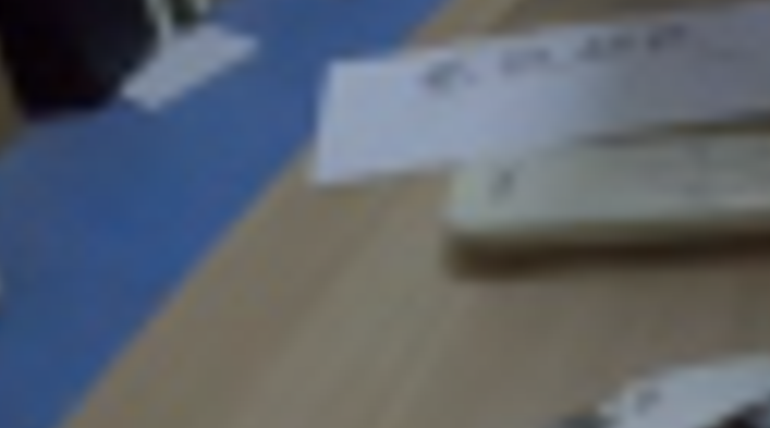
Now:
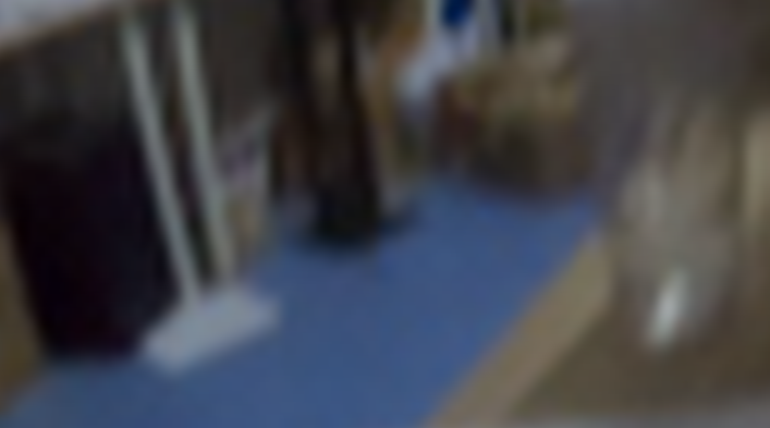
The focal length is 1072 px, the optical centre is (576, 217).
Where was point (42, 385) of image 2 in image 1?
[21, 143]
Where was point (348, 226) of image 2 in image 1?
out of view
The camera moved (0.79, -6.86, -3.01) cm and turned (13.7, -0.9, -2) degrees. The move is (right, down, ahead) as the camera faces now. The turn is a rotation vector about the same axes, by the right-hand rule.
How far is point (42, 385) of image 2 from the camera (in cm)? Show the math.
Same point in image 1: (21, 143)
Lens distortion: too large to triangulate
Depth ≈ 204.2 cm
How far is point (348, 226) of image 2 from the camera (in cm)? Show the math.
Same point in image 1: out of view, so can't triangulate
Depth ≈ 259.4 cm
